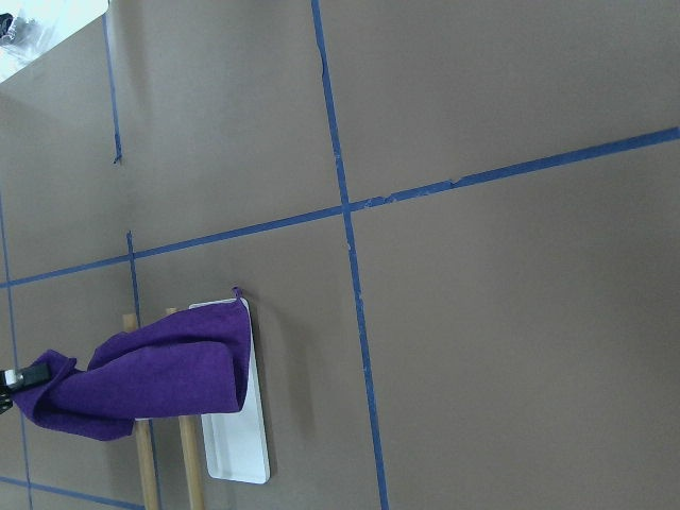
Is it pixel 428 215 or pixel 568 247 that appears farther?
pixel 428 215

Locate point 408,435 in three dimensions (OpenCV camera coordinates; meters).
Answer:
(0.073, 0.198, 0.536)

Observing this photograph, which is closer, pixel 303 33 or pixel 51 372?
pixel 51 372

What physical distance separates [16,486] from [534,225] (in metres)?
1.12

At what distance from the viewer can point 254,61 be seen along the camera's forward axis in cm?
63.9

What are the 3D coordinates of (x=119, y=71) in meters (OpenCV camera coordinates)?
(-0.355, -0.291, 0.786)

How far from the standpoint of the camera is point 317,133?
589 millimetres

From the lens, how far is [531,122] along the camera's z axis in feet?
1.51

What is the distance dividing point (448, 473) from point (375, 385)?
0.384 feet

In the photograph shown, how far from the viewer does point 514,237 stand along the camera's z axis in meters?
0.47

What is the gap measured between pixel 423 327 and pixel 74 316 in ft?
2.17

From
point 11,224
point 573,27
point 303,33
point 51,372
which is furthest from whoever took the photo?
point 11,224

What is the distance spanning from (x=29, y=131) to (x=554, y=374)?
39.11 inches

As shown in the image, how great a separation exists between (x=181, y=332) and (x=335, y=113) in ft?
1.03

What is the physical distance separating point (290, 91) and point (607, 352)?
0.45 metres

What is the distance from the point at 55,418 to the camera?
55.5cm

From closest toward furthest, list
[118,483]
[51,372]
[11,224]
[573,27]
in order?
[573,27], [51,372], [118,483], [11,224]

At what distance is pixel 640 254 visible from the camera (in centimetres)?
41.7

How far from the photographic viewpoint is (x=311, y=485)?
60.6 centimetres

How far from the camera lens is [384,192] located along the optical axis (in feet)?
1.78

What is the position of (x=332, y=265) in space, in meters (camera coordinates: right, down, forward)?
(-0.011, 0.014, 0.583)

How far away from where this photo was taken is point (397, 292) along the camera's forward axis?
1.766ft
